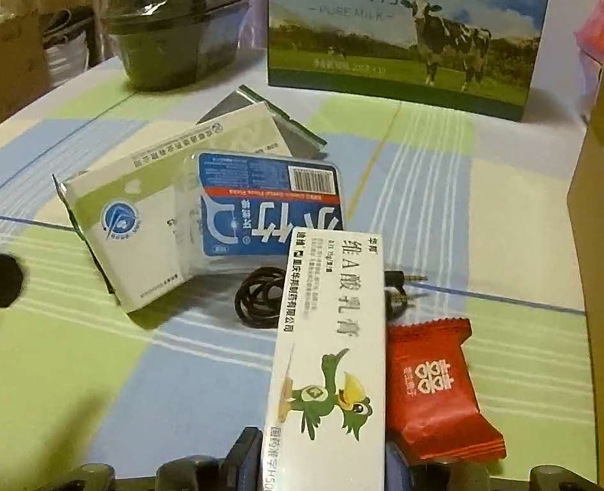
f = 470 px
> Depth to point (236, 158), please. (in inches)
Roughly 8.6 inches.
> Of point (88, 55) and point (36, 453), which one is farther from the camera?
Point (88, 55).
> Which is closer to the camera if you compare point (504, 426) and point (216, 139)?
Point (504, 426).
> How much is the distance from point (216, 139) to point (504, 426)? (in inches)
Roughly 7.8 inches.
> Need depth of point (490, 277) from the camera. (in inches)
Roughly 10.0 inches.
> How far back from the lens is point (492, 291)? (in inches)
Roughly 9.6 inches.
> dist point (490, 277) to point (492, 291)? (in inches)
Roughly 0.5 inches.
